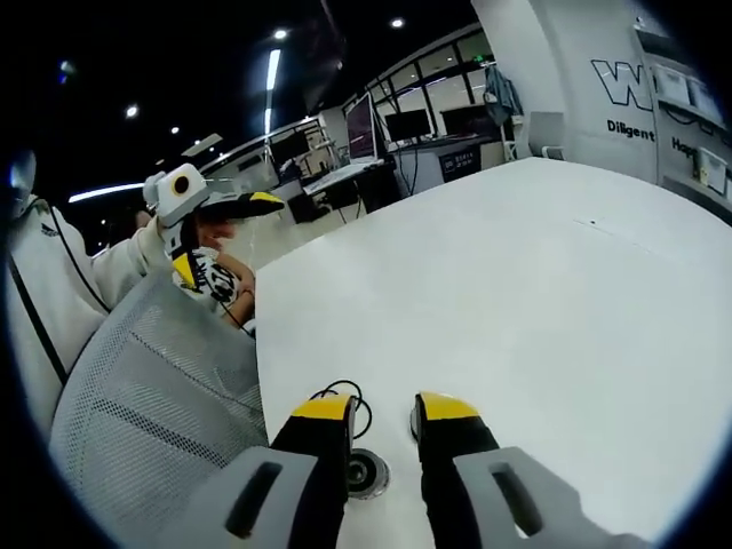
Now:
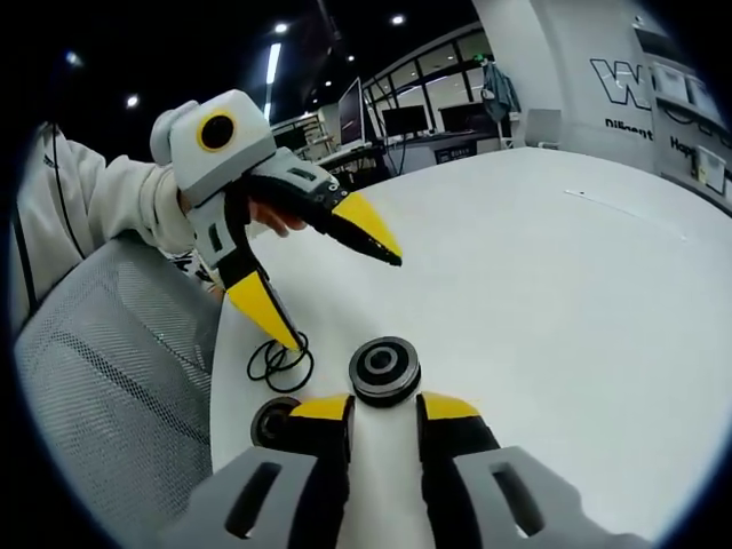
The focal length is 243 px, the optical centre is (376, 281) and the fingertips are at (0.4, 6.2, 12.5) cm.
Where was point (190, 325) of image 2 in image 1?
[228, 363]
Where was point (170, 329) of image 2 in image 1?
[211, 372]
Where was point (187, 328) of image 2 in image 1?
[225, 367]
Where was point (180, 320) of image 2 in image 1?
[217, 360]
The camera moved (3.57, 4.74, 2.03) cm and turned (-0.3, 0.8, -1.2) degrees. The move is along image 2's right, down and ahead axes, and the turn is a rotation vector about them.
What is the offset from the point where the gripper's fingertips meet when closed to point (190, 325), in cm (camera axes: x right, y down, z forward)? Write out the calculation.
Same point in image 1: (228, 363)
Lens distortion: too large to triangulate
Depth ≈ 23.2 cm
Right of the camera ≈ -23.1 cm
Down from the camera ≈ 5.5 cm
From the fingertips = (right, down, depth) - fingertips = (-23.1, 5.5, 23.2) - (0.4, 6.2, 12.5) = (-23.5, -0.7, 10.7) cm
Between the fingers? no
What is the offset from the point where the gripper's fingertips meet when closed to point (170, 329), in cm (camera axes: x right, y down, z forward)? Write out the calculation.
Same point in image 1: (211, 372)
Lens distortion: too large to triangulate
Depth ≈ 19.7 cm
Right of the camera ≈ -23.3 cm
Down from the camera ≈ 5.5 cm
From the fingertips = (right, down, depth) - fingertips = (-23.3, 5.5, 19.7) - (0.4, 6.2, 12.5) = (-23.7, -0.7, 7.2) cm
Between the fingers? no
